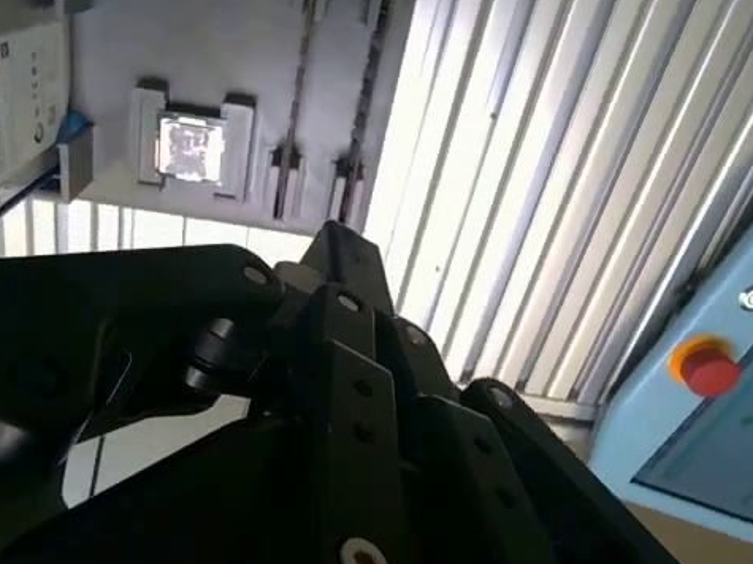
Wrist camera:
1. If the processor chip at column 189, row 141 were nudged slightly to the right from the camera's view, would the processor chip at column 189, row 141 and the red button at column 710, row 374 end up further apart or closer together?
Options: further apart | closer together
closer together
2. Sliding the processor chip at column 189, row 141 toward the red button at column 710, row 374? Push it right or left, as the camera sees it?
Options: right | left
right
